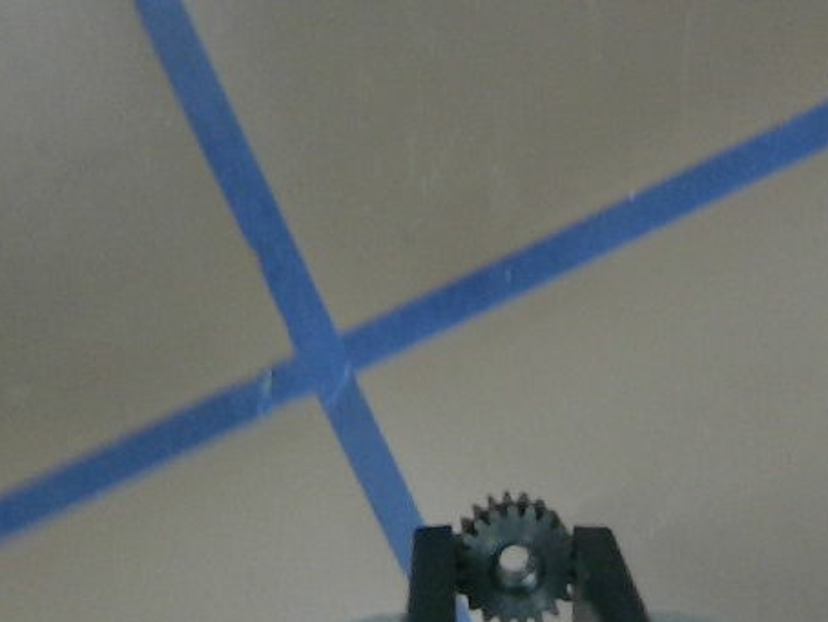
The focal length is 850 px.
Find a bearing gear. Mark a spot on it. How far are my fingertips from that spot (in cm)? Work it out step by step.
Where the fingertips would meet: pixel (512, 582), depth ≈ 16.0 cm
Bearing gear: pixel (513, 549), depth ≈ 15.6 cm
Ahead = object depth − fingertip depth = 15.6 − 16.0 = -0.4 cm
Right of the fingertips ≈ 0.0 cm
Down from the fingertips ≈ -0.7 cm
Total distance = √(ahead² + right² + down²) = √((-0.4)² + 0.0² + (-0.7)²) = 0.8 cm
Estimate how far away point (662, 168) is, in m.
0.202
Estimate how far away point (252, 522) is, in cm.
20.3
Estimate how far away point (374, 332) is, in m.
0.201
